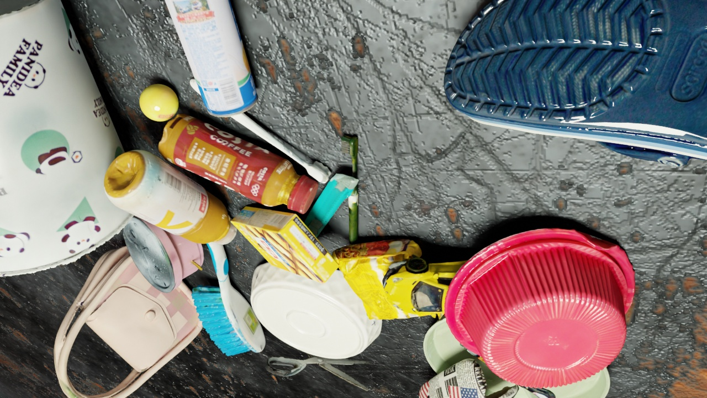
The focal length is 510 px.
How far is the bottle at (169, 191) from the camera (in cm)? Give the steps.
Opposite edges: (108, 166), (235, 233)
Real size parallel to the image plane ≈ 17.3 cm
Size in the image = √((235 - 108)² + (233 - 166)²) = 144 px
Distance = focal length · real size / size in the image = 510 · 17.3 / 144 = 61.3 cm
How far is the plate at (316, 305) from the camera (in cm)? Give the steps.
Opposite edges: (252, 307), (382, 321)
Real size parallel to the image plane ≈ 18.9 cm
Size in the image = √((382 - 252)² + (321 - 307)²) = 131 px
Distance = focal length · real size / size in the image = 510 · 18.9 / 131 = 73.6 cm
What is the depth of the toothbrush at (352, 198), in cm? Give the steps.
Opposite edges: (349, 135), (351, 244)
Real size parallel to the image plane ≈ 12.3 cm
Size in the image = √((351 - 349)² + (244 - 135)²) = 109 px
Distance = focal length · real size / size in the image = 510 · 12.3 / 109 = 57.6 cm
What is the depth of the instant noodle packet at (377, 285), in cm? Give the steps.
Opposite edges: (340, 270), (441, 271)
Real size parallel to the image plane ≈ 12.3 cm
Size in the image = √((441 - 340)² + (271 - 270)²) = 101 px
Distance = focal length · real size / size in the image = 510 · 12.3 / 101 = 62.1 cm
